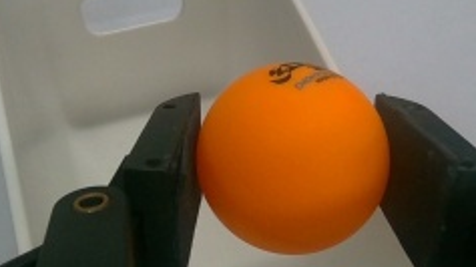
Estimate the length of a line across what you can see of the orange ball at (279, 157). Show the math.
Real size: about 4.0 cm
Edges: (197, 157), (388, 157)
Size in the image = 388 - 197 = 191 px
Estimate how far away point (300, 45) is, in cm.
14.8
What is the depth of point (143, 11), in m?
0.27
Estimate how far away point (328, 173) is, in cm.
8.3
